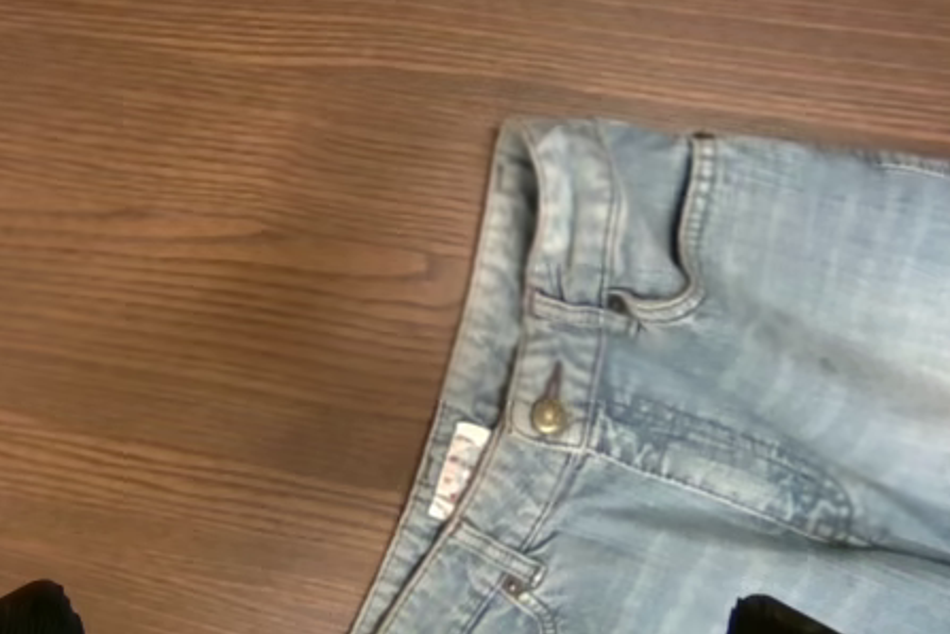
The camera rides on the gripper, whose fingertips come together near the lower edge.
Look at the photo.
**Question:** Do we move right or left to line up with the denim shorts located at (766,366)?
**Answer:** right

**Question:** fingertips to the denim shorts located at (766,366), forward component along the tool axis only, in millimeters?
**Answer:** 235

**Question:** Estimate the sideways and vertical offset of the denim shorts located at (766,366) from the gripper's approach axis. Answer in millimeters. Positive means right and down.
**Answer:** (179, 72)

